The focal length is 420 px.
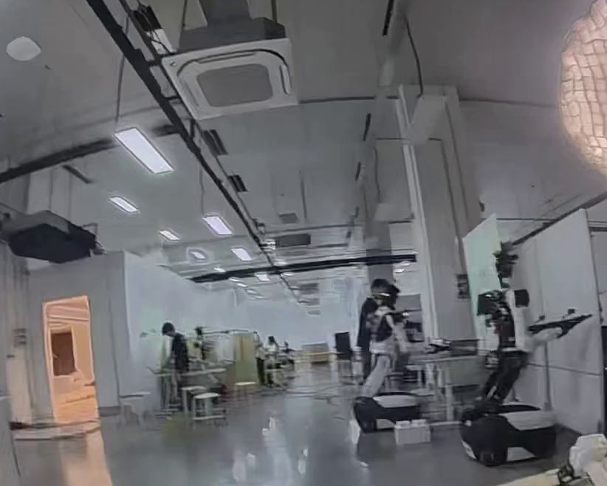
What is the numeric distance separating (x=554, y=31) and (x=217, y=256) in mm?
6876

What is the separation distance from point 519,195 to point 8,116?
905.2cm

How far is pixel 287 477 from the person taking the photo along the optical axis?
9.261 feet

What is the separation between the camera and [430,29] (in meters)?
5.455

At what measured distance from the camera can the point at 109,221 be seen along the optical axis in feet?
25.184

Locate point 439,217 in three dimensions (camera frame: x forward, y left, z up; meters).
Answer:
(6.448, -2.109, 0.465)

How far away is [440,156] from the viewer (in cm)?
668.8

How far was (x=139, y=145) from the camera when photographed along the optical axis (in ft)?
14.956

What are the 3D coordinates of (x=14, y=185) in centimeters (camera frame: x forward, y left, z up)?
(669.0, 527.6, 140.1)

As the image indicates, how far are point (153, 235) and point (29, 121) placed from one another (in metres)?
3.161

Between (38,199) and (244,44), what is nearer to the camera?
(244,44)

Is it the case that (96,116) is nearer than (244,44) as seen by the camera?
No

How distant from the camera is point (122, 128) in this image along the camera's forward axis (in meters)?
4.184

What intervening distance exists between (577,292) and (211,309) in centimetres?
610.7

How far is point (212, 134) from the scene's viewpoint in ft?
25.497

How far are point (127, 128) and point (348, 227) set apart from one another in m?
5.056

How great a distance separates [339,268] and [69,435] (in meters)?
5.388

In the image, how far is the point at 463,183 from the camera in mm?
6578

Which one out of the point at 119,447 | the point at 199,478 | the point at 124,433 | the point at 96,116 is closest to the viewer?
the point at 199,478

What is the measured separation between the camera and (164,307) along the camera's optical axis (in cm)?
735.0

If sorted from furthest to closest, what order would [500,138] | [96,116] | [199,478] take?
[500,138] → [96,116] → [199,478]

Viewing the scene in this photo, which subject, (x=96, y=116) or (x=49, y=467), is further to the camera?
(x=96, y=116)

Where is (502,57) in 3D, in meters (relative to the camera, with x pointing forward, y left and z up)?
(5.884, -2.989, 3.107)
